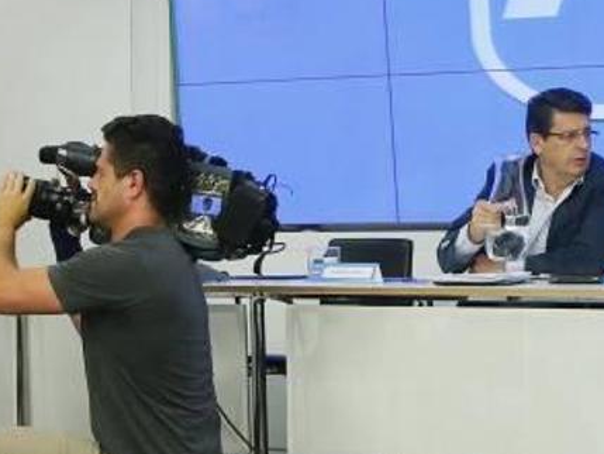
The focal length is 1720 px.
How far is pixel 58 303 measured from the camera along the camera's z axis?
13.0 ft

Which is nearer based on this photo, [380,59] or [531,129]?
[531,129]

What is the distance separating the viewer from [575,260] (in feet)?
16.6

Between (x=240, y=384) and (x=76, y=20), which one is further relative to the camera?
(x=76, y=20)

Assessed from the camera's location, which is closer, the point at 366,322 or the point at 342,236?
the point at 366,322

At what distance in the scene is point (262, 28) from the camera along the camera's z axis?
7.03 metres

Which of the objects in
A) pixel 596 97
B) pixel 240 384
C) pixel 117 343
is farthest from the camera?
pixel 596 97

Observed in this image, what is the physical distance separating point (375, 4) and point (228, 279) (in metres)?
2.21

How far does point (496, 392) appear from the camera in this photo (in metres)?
4.41

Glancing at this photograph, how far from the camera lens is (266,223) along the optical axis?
15.5ft

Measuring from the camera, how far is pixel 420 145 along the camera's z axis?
6.74 m

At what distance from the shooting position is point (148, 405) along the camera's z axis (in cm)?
407

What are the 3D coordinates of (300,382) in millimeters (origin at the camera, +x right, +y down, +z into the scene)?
(-4, 424, 4693)

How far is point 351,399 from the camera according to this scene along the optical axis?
4.61m

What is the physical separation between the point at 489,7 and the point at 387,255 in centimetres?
121

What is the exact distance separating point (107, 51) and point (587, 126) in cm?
261

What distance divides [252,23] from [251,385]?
2.56 meters

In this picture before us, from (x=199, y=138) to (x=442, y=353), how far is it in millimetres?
2892

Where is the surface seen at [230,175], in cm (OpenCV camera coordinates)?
(-19, -14, 456)

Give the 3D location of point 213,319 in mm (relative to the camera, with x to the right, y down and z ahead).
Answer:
(-257, 267, 4977)

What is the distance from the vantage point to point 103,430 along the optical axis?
163 inches

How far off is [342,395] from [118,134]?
1.02m

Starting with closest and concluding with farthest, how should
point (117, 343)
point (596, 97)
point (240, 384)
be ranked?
point (117, 343)
point (240, 384)
point (596, 97)
